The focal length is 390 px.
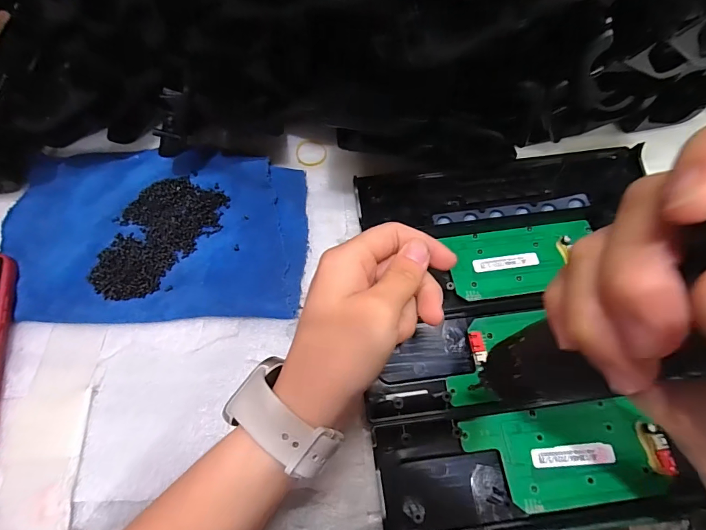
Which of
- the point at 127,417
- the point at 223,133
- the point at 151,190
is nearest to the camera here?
the point at 127,417

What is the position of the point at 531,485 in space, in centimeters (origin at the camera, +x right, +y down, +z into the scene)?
(10.5, 13.1, 22.8)

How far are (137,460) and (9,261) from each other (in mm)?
189

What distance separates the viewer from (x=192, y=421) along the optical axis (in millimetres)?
255

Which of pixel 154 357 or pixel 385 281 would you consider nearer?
pixel 385 281

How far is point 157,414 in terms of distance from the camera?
0.260m

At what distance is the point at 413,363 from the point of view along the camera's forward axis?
26.5 centimetres

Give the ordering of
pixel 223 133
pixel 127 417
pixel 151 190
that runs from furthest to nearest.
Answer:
pixel 223 133 > pixel 151 190 > pixel 127 417

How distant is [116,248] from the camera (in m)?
0.310

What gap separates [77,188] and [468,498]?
0.389 metres

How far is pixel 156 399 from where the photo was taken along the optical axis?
0.264m

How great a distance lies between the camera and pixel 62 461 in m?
0.243

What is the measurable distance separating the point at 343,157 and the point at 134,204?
7.33 inches

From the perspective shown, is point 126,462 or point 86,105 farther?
point 86,105

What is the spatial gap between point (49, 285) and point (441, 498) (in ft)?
1.046

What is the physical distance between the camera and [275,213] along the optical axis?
1.059 feet

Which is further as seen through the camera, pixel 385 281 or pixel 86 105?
pixel 86 105

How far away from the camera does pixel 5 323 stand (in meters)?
0.280

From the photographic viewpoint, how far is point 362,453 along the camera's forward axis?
246 millimetres

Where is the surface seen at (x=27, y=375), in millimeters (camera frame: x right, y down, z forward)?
(-230, 78, 272)

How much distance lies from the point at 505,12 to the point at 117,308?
0.318 m

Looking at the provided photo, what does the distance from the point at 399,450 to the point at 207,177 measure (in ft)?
0.880

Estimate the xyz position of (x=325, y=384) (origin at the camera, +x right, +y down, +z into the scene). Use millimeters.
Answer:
(-12, 54, 175)
